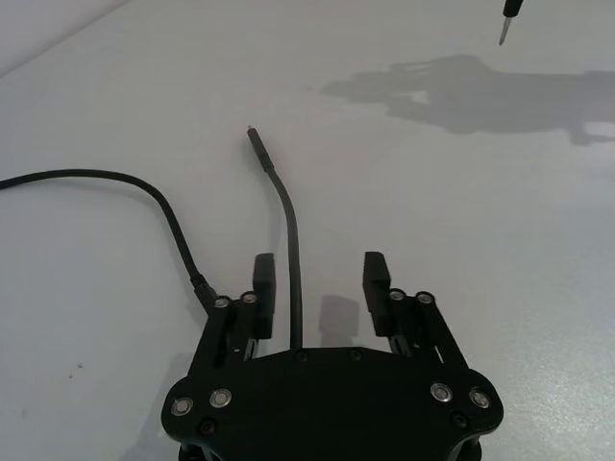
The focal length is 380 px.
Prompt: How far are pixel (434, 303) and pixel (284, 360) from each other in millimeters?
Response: 64 mm.

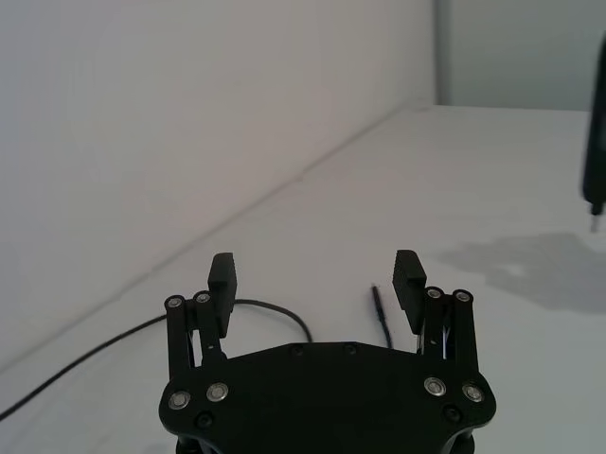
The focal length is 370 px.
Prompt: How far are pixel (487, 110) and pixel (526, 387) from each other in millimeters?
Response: 531 mm.

